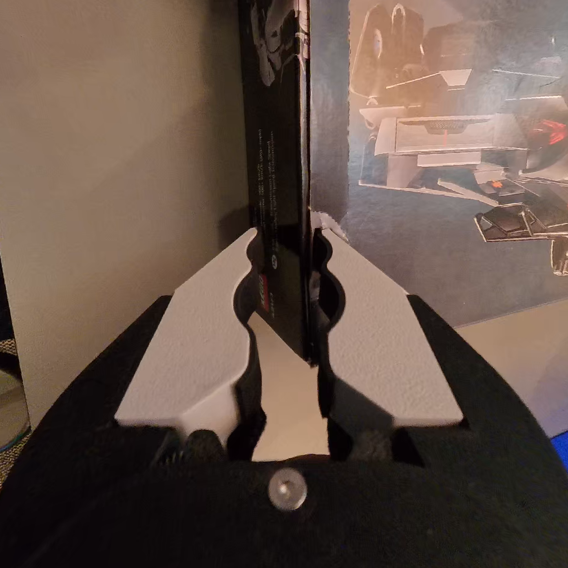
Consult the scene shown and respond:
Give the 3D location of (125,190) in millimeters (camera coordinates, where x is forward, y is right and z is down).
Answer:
(155, -75, -45)

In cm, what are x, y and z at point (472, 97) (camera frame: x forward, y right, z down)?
(14.1, 8.5, -8.5)

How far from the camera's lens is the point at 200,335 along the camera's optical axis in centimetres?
8.2

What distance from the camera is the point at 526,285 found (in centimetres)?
18.1

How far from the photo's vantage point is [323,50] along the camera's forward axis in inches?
4.30

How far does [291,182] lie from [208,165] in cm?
6.4

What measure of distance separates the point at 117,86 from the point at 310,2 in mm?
93

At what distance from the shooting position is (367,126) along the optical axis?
0.124 metres

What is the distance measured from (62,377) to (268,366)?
0.108 metres

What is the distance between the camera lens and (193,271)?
17.7 cm

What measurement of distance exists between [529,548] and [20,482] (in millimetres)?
76

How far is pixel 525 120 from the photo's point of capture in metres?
0.157

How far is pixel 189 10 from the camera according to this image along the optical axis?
147 millimetres

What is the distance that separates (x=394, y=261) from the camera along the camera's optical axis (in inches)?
5.58

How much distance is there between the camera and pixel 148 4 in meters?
0.140

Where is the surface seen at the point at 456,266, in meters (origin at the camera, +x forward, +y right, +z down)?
(0.158, 0.084, -0.010)
